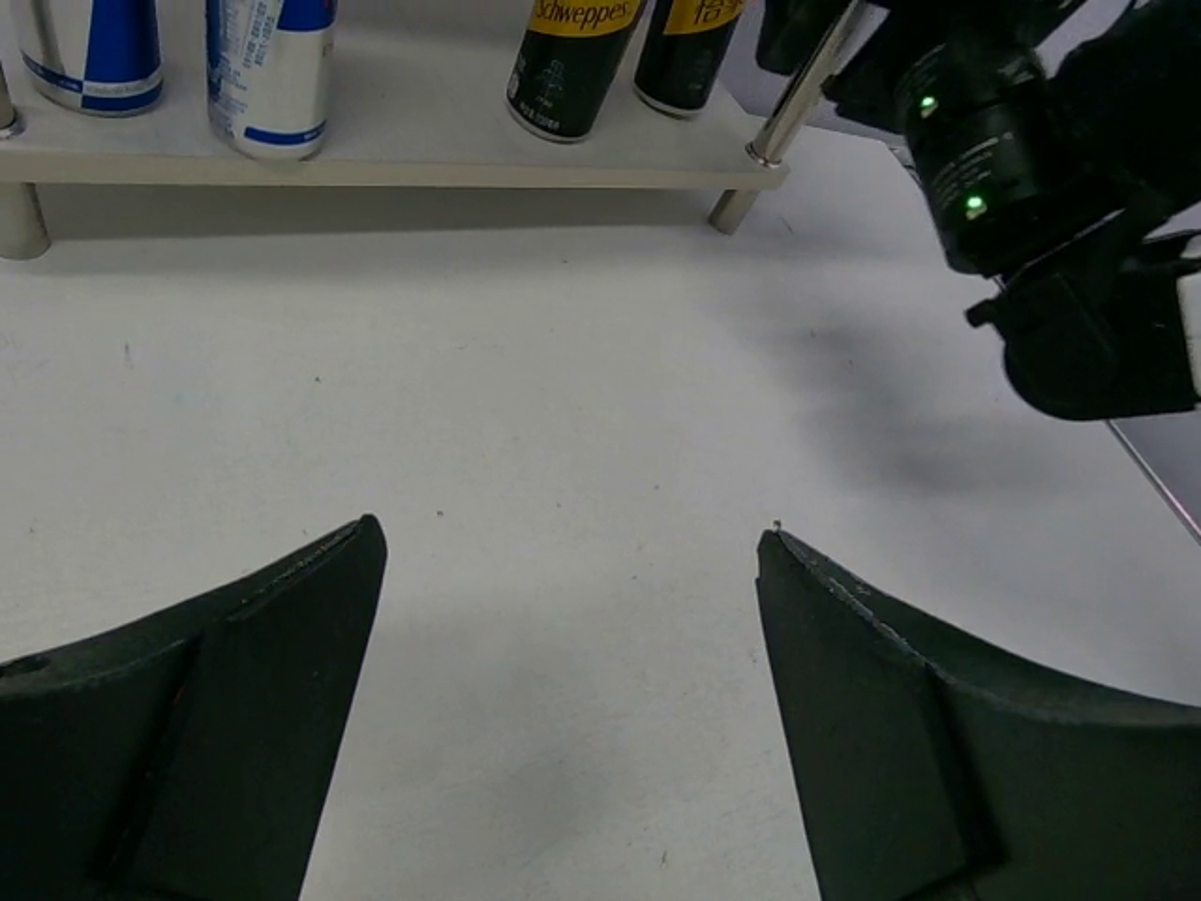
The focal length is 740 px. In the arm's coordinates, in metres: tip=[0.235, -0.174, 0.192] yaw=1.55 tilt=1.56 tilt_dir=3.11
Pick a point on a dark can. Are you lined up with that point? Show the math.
Dark can: pixel (689, 36)
Spot straight below the gripper: (404, 776)
Error right in the picture ~ 0.085 m
Error up in the picture ~ 0.436 m
Picture right, in the arm's axes = (cos(yaw), sin(yaw)) = (cos(1.55), sin(1.55)) = (0.021, 1.000)
Picture up, in the arm's axes = (-sin(yaw), cos(yaw)) = (-1.000, 0.021)
Move = error right * picture right + error up * picture up = 0.085 * (0.021, 1.000) + 0.436 * (-1.000, 0.021) = (-0.434, 0.094) m
New position = tip + move = (0.235, -0.174) + (-0.434, 0.094) = (-0.199, -0.080) m
Distance to move = sqrt((-0.434)**2 + 0.094**2) = 0.444 m
Lined up (within 0.02 m)? 0.444 >= 0.02, so no
